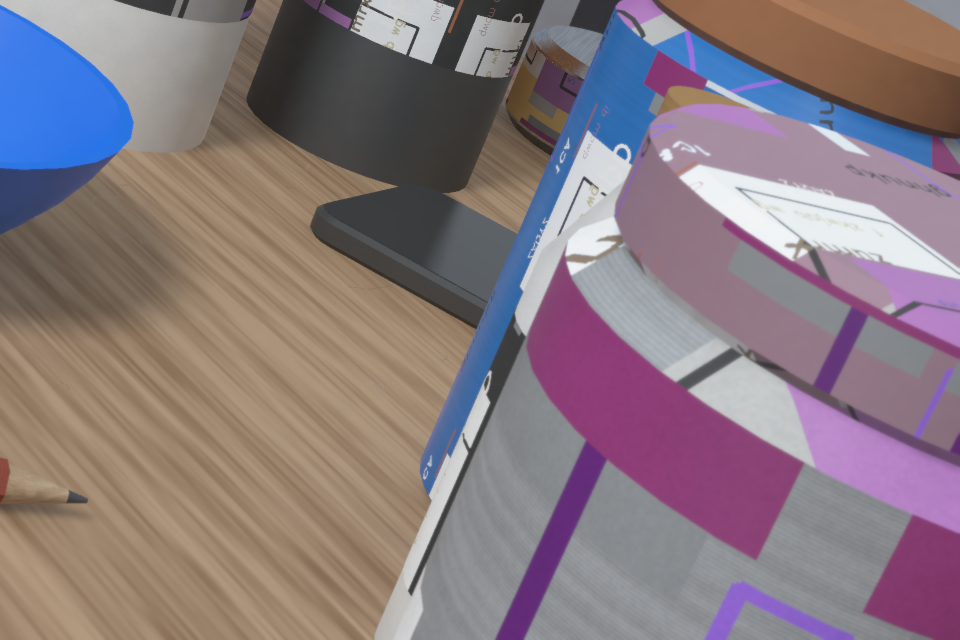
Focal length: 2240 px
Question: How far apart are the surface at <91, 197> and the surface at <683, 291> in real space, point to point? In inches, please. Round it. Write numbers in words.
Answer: fourteen inches

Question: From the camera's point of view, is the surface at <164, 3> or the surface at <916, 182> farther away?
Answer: the surface at <164, 3>

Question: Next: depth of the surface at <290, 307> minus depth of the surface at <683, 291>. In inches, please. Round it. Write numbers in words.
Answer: twelve inches

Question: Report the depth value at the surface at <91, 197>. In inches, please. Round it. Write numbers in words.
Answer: twenty-three inches

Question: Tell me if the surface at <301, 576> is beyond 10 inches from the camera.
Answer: yes

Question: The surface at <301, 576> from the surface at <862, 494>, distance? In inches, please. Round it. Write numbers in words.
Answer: eight inches

